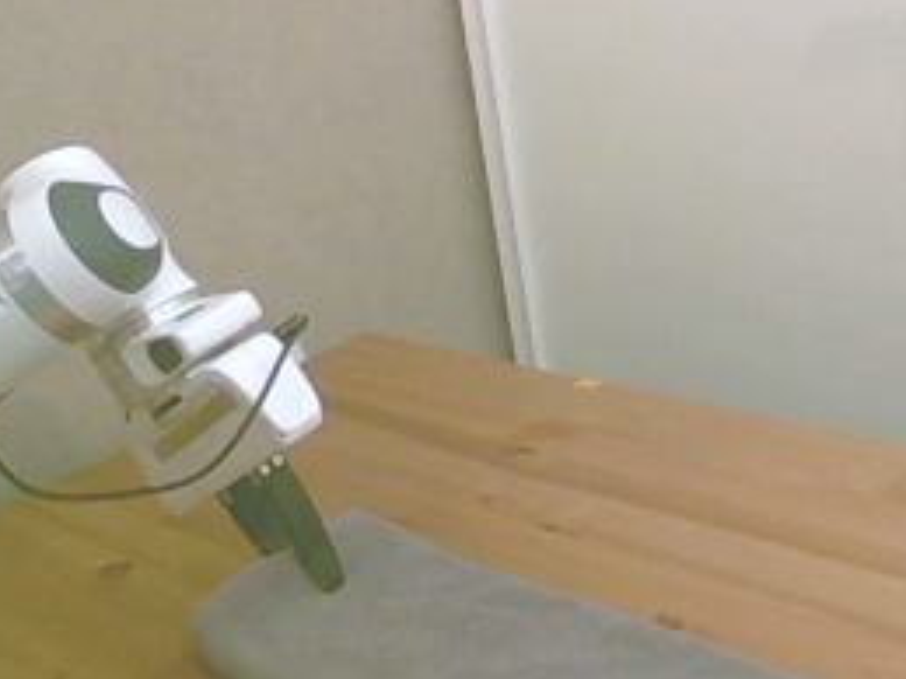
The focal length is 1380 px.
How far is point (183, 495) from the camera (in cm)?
98.4
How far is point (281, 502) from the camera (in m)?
0.93
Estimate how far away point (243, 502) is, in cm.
95.7
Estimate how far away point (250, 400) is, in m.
0.88
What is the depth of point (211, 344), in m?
0.89
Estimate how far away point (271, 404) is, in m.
0.88
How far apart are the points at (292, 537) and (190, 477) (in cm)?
9.2
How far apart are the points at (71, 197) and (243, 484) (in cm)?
24.6
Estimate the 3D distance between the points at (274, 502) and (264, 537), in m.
0.04
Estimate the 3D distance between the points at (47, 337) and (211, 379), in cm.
10.6
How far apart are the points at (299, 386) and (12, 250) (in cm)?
19.4
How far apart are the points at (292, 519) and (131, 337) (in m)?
0.16
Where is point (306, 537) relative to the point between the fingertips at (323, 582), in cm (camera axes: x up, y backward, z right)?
3.7, 2.1, -0.8
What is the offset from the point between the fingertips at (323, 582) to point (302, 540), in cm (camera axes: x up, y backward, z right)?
3.5, 2.3, -1.0
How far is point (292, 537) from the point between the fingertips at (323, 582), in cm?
4.6
